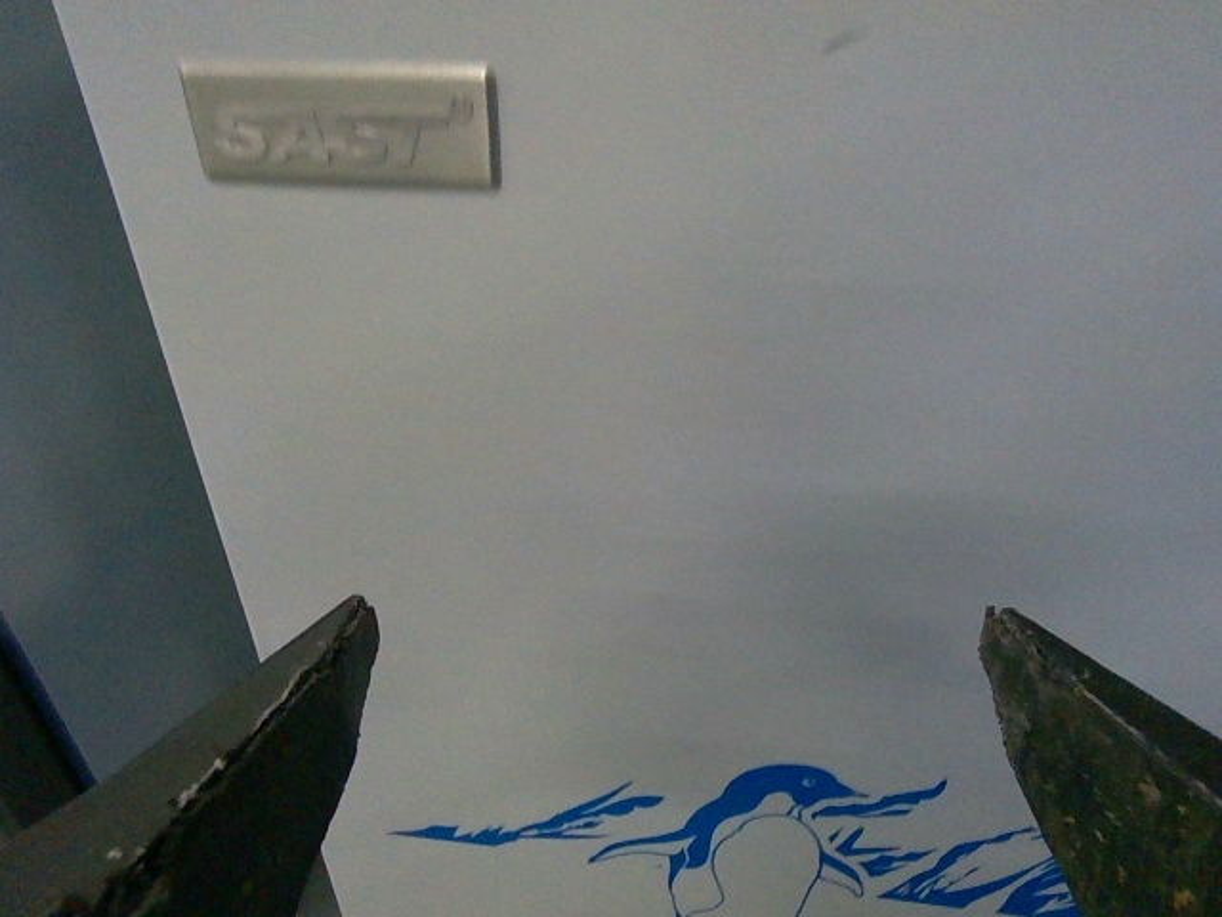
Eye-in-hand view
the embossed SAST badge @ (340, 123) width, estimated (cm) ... 3
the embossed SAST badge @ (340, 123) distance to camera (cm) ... 19
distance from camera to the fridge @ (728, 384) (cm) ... 21
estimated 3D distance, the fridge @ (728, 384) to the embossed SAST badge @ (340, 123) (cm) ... 12
